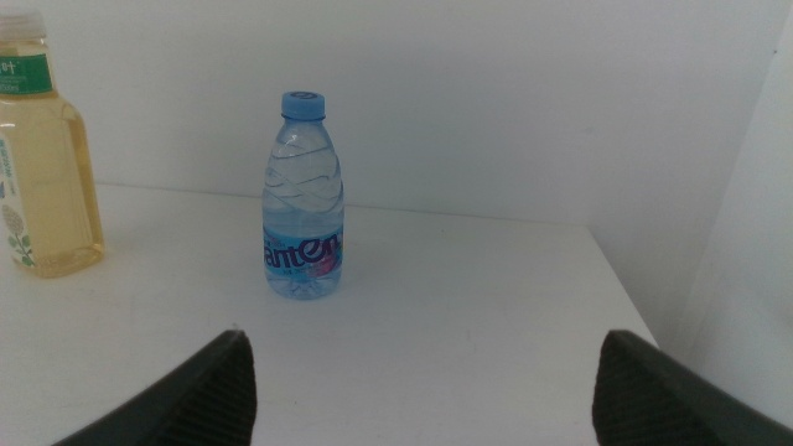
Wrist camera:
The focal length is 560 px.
Operator: What distance separates the yellowish bottle at (53, 242) from the camera? Tell me briefly.
Robot: Estimated at 17.8 inches.
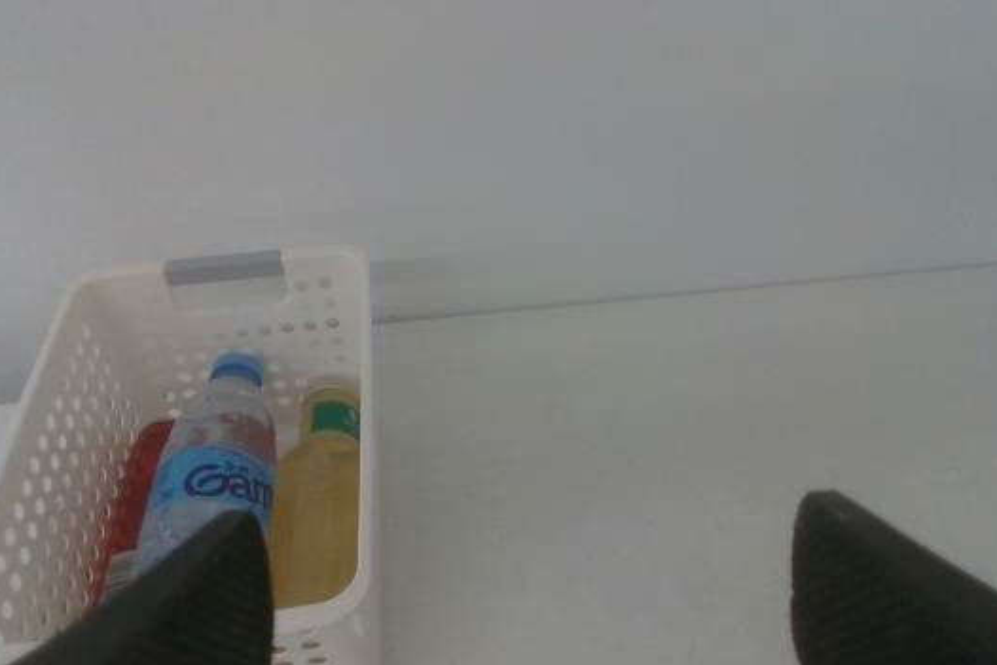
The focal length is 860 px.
Operator: What distance separates the yellowish bottle at (313, 512) from the camera? Tell me briefly.
Robot: Estimated at 19.4 inches.
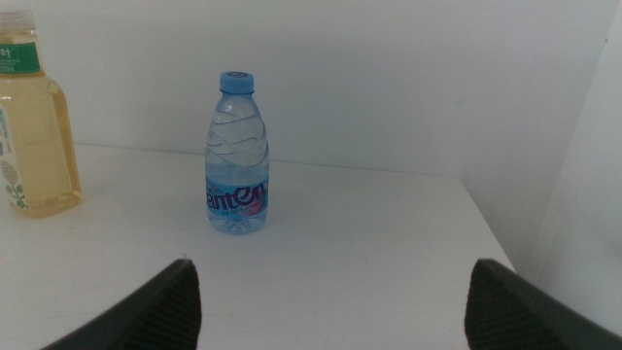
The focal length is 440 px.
Operator: What distance separates the yellowish bottle at (37, 158) from the camera? Tell me briefly.
Robot: Estimated at 17.3 inches.
